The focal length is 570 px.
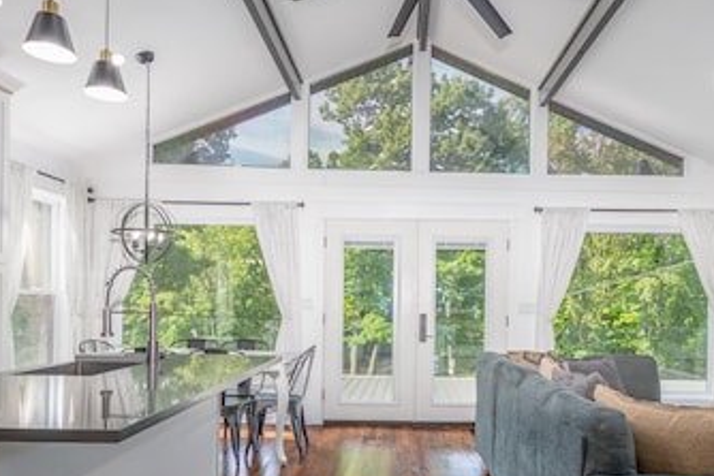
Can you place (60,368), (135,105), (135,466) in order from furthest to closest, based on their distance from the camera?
(135,105) → (60,368) → (135,466)

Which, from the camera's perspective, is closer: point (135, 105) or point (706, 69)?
point (706, 69)

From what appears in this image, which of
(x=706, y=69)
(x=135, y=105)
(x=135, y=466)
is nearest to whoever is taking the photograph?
(x=135, y=466)

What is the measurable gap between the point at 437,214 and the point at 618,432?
3.95 metres

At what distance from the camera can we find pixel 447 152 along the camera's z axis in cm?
582

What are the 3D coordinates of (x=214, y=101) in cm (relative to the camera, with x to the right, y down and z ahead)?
(-128, -121, 558)

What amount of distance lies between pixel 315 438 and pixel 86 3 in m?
3.62

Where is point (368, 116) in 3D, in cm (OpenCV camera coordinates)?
(14, -117, 590)

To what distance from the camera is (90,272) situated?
5.59 metres

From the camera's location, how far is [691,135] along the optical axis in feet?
16.9

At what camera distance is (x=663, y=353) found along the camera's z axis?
5.46 m

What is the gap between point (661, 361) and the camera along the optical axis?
5.46 meters

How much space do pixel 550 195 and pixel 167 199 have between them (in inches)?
147

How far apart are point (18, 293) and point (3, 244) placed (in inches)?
49.7

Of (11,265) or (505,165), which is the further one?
(505,165)

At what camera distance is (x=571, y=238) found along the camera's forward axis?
18.0 ft

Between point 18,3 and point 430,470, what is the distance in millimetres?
3845

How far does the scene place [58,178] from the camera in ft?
17.6

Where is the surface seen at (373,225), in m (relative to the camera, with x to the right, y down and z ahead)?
(0.18, -0.09, 5.66)

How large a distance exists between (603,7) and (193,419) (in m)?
3.62

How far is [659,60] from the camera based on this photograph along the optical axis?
4353mm

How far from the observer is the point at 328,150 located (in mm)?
5846

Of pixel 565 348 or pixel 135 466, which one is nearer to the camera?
pixel 135 466
